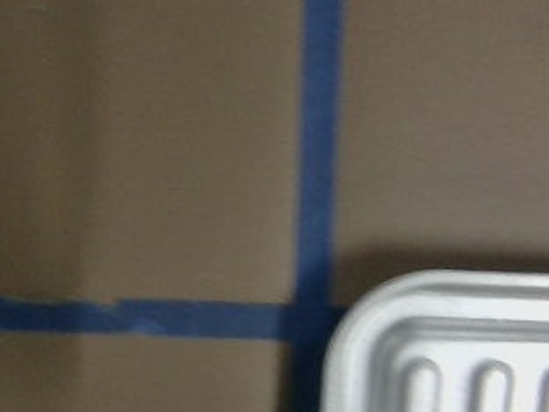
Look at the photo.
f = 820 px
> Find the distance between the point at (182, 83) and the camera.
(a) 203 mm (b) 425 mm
(a)
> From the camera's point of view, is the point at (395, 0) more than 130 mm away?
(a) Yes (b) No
(a)
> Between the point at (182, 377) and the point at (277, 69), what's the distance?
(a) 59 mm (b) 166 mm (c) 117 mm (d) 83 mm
(d)
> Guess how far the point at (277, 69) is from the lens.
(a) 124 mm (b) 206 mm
(b)
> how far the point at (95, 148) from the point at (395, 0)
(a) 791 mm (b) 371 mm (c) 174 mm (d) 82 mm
(d)
